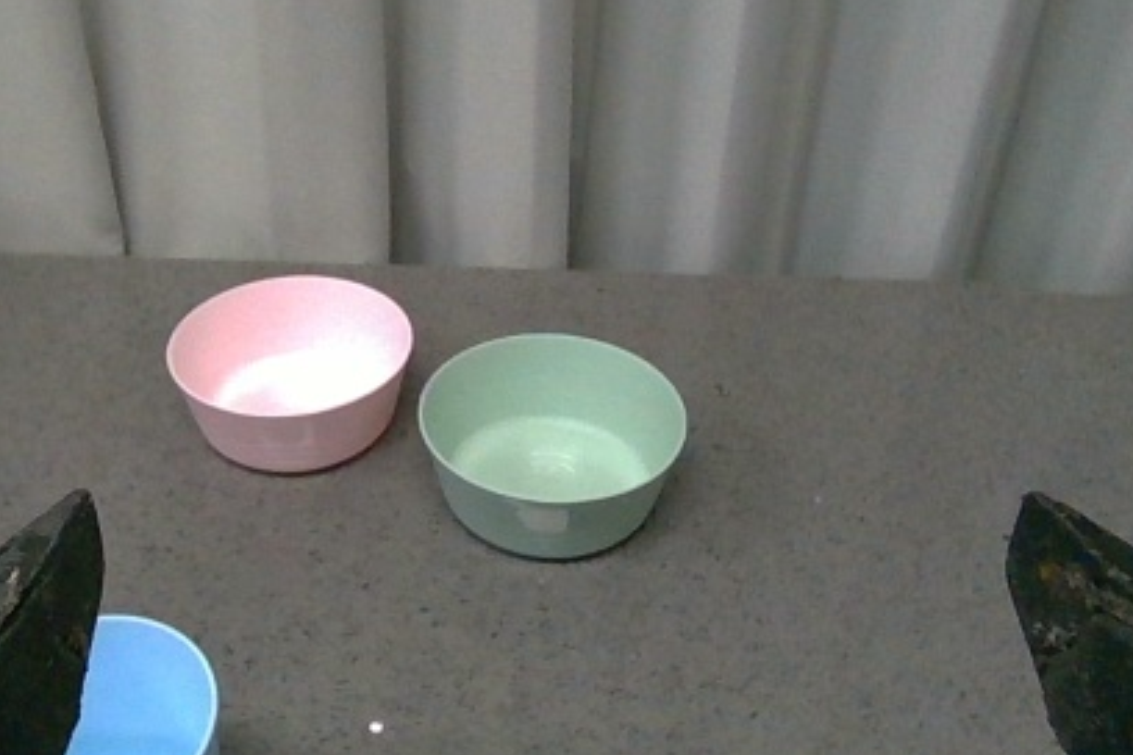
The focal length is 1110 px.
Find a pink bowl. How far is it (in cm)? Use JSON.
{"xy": [290, 359], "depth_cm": 60.2}
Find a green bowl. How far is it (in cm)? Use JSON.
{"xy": [556, 434], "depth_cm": 54.5}
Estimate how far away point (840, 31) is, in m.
0.668
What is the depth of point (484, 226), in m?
0.711
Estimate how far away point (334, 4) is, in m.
0.629
